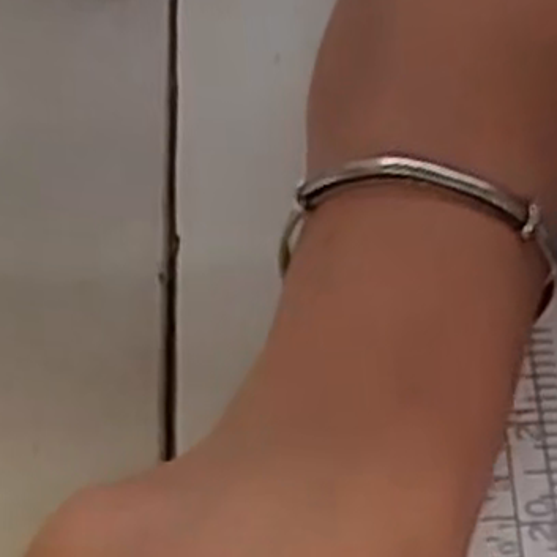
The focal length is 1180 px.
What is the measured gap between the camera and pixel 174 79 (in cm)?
34.0

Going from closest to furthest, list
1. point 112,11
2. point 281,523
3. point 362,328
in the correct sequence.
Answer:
point 281,523
point 362,328
point 112,11

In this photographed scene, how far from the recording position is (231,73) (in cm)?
34.9

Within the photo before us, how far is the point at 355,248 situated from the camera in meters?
0.24

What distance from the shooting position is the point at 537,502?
274mm

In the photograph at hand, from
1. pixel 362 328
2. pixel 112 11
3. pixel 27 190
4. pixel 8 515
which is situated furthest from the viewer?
pixel 112 11

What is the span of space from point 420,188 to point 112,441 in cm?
9.7

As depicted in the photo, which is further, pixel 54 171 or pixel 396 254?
pixel 54 171

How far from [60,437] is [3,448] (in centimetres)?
1.4

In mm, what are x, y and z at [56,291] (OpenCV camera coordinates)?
(-57, 3, 304)

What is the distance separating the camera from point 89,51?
1.122 feet

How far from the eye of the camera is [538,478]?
0.28 metres

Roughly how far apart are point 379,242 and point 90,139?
11.5 cm

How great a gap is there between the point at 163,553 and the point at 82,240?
140 mm

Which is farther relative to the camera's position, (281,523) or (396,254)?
(396,254)

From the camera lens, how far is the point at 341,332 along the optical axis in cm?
23.4

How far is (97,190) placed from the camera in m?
0.32

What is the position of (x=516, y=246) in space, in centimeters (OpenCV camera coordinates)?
(5.0, -0.7, 25.0)

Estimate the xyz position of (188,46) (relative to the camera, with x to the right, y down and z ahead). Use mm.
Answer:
(-26, -68, 347)

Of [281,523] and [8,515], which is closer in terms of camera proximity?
[281,523]

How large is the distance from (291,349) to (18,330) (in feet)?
0.29

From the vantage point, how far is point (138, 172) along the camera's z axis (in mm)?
323
